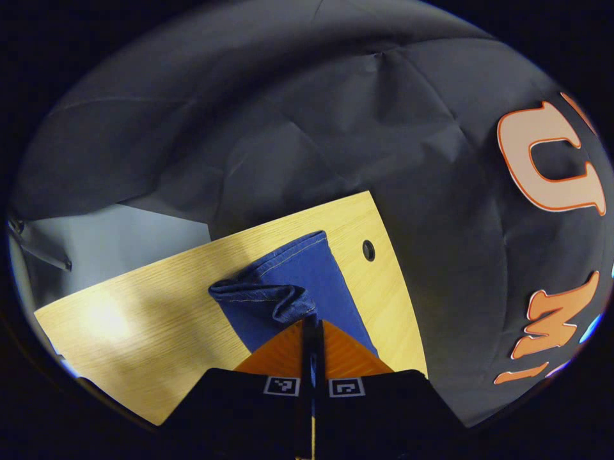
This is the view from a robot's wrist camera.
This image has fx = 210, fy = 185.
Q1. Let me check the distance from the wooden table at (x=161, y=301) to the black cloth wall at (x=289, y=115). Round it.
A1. 0.56 m

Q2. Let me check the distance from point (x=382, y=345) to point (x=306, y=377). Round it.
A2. 0.51 m

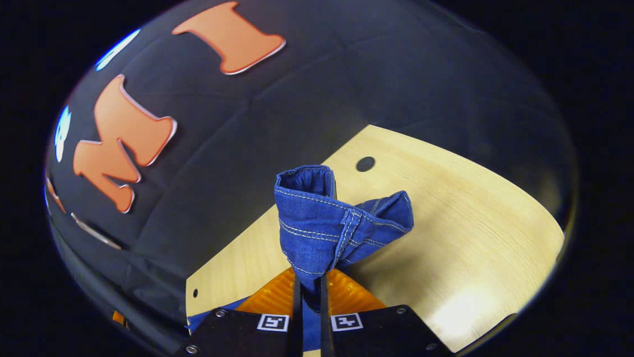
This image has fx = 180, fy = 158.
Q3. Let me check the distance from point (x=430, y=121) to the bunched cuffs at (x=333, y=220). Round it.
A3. 0.66 m

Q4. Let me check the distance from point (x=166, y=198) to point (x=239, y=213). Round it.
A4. 0.25 m

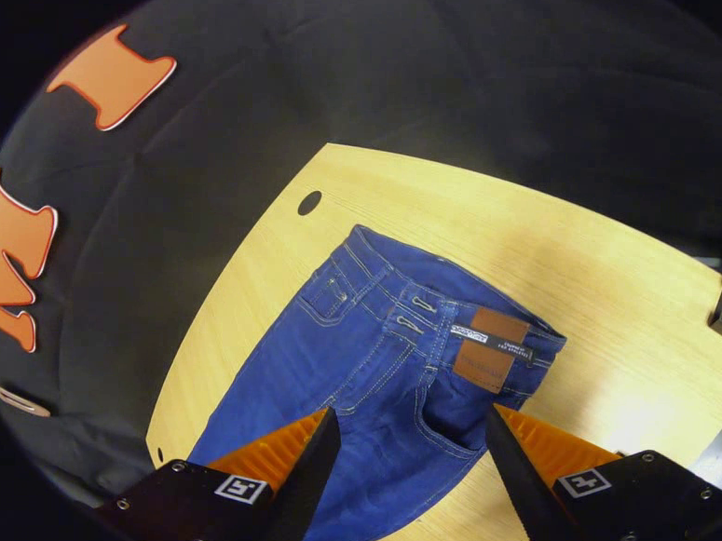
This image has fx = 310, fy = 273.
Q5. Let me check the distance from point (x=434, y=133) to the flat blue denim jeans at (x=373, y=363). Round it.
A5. 0.62 m

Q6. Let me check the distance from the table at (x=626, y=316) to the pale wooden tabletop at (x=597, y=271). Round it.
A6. 0.05 m

